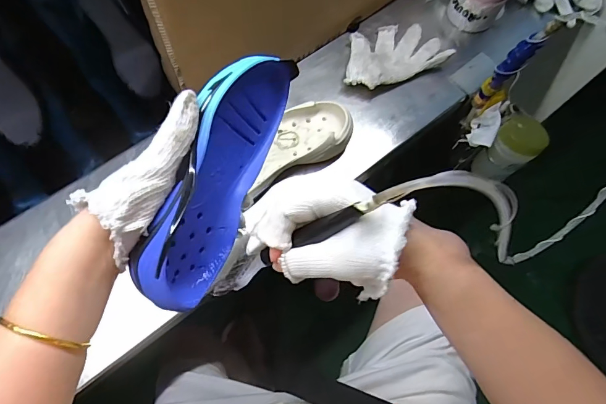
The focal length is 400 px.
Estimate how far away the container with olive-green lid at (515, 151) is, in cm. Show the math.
Opposite edges: (532, 117), (486, 177)
Real span ≈ 13.6 cm
Apparent span = √((532 − 486)² + (177 − 117)²) = 76 px
Depth = focal length × real span / apparent span = 400 × 13.6 / 76 = 71.6 cm
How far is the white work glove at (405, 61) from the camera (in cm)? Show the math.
Opposite edges: (345, 72), (456, 50)
Real span ≈ 18.2 cm
Apparent span = √((456 − 345)² + (72 − 50)²) = 113 px
Depth = focal length × real span / apparent span = 400 × 18.2 / 113 = 64.4 cm
